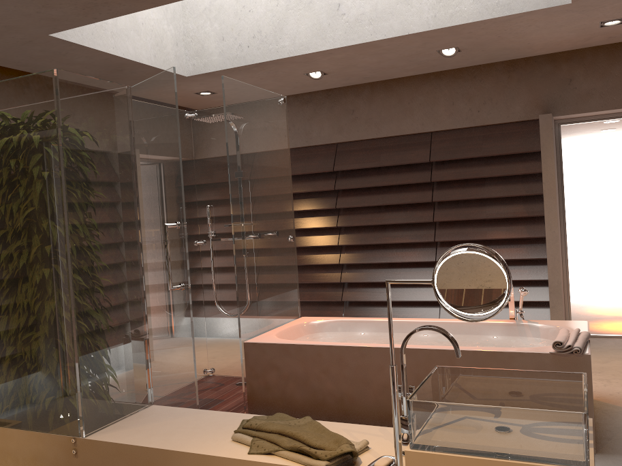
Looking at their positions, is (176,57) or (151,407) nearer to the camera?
(151,407)

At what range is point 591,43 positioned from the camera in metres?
4.84

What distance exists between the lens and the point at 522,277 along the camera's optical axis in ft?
17.9

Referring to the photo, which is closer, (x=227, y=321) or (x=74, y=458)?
(x=74, y=458)

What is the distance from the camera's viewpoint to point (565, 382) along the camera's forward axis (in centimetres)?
167

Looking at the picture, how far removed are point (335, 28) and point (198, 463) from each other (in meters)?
3.49

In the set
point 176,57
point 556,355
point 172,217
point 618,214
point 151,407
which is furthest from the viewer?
point 618,214

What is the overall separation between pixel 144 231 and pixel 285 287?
1.12 meters

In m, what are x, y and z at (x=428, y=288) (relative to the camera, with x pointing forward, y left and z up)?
(5.85, -1.14, -0.54)

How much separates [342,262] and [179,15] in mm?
2789

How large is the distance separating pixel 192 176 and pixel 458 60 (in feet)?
8.00

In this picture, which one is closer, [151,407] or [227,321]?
[151,407]

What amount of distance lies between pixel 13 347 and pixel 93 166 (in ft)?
2.24

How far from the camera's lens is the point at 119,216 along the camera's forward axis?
7.06 ft

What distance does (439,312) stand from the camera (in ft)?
19.0

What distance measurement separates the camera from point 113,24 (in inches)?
167

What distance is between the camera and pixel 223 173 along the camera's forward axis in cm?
489

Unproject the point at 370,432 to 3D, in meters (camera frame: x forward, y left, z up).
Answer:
(1.86, -0.18, -0.61)

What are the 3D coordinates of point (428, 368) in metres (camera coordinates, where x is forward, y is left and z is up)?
(3.38, -0.65, -0.75)

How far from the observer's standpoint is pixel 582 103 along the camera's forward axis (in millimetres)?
5234

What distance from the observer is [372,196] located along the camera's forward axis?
19.8 ft

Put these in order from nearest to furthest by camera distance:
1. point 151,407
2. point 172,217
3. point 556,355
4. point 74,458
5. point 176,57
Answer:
point 74,458, point 151,407, point 556,355, point 172,217, point 176,57

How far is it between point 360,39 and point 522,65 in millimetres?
1849
